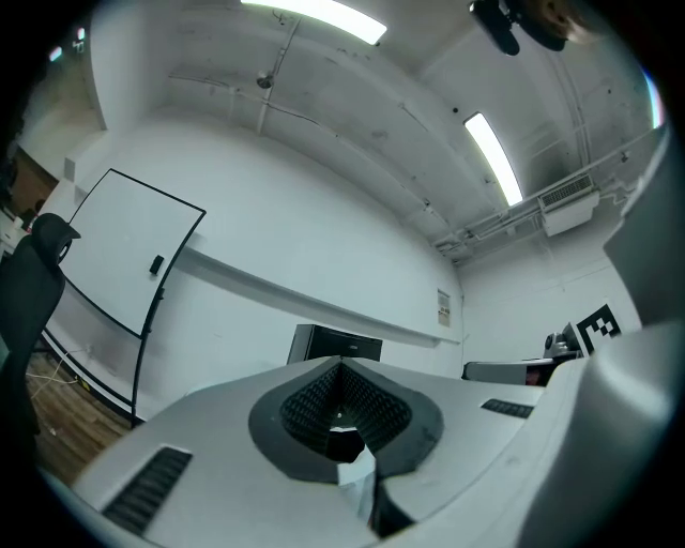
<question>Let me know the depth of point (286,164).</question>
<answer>About 149.8cm</answer>
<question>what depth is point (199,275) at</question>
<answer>About 99.0cm</answer>
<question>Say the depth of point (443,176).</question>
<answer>About 170.1cm</answer>
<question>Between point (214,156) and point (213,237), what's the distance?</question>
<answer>About 91.3cm</answer>
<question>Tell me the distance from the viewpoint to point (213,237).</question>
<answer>About 98.9cm</answer>
